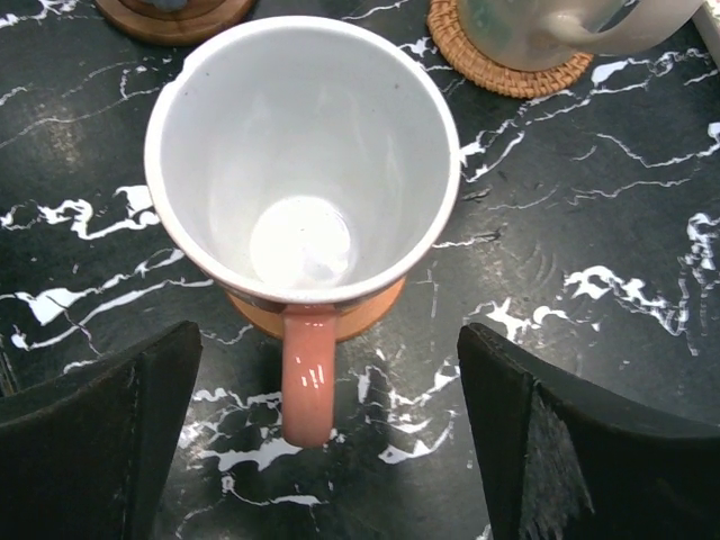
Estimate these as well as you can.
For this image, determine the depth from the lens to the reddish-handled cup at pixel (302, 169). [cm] About 19 centimeters.
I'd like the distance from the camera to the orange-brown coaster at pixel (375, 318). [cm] About 22 centimeters.
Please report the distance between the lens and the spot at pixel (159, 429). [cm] About 12 centimeters.
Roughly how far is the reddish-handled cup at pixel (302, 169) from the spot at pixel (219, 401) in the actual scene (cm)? About 11 centimeters.
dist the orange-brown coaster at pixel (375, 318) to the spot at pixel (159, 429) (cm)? About 12 centimeters.
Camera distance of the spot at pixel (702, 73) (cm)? About 29 centimeters.
